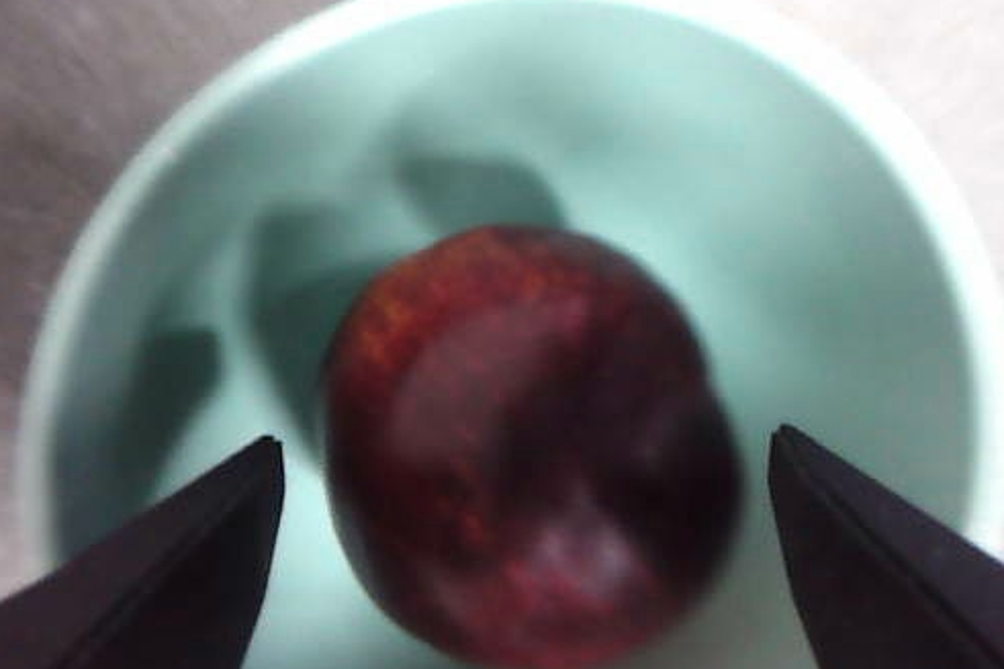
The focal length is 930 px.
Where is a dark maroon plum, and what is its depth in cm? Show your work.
Location: (526, 449)
Edge pixels: (442, 240), (605, 664)
Size in the image = sqrt((605 - 442)^2 + (664 - 240)^2) = 454 px
Physical size ≈ 5.8 cm
Depth = focal length * physical size / size in the image = 930 * 5.8 / 454 = 11.9 cm
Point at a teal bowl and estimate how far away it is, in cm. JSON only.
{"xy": [792, 183], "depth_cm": 13.6}
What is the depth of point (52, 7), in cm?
15.1
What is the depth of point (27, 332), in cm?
15.4
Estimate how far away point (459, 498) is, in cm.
11.0
